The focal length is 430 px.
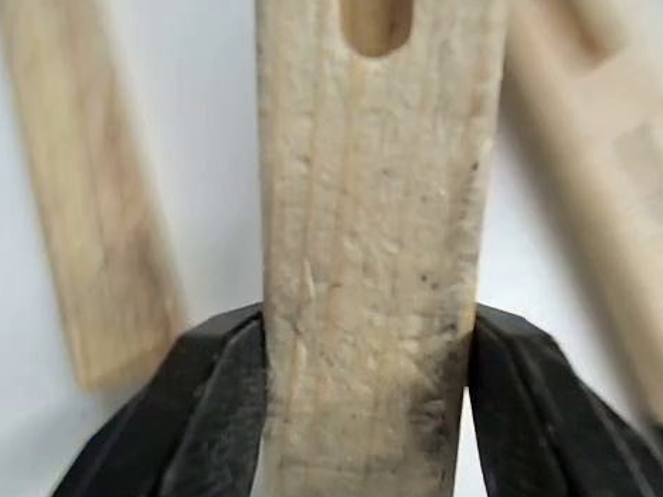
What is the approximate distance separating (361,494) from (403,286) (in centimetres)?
4.3

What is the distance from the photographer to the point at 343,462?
82 millimetres

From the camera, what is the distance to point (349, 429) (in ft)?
0.27

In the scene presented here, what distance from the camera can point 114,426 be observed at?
0.06 meters

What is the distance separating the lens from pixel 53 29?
0.462 ft

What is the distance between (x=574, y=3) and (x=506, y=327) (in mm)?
121

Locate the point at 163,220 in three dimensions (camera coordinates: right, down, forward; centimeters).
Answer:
(-5.0, -0.8, 13.1)

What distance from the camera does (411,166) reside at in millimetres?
75

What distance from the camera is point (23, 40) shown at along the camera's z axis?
140mm

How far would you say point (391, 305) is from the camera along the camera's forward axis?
7.7 centimetres

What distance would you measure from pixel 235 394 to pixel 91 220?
0.09 m

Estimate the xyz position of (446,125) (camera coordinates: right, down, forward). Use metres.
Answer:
(0.020, -0.021, 0.073)

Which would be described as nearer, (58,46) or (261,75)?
(261,75)

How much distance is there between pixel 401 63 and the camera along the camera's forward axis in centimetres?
7.2

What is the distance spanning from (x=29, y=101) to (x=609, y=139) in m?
0.18

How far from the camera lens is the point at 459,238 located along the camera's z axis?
0.246 feet

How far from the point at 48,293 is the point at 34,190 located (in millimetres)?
31

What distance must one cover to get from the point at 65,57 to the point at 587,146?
16.1 cm

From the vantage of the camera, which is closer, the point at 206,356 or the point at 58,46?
the point at 206,356

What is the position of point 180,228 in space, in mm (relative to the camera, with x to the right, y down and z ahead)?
(-45, -6, 131)
